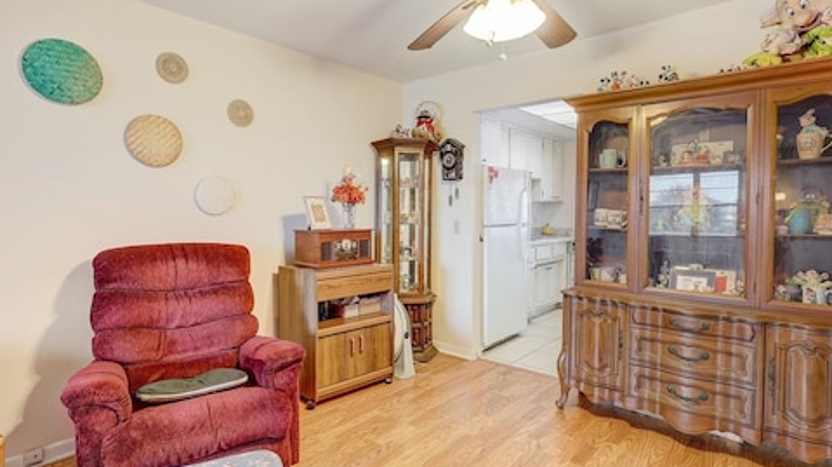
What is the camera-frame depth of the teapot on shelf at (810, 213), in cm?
227.1
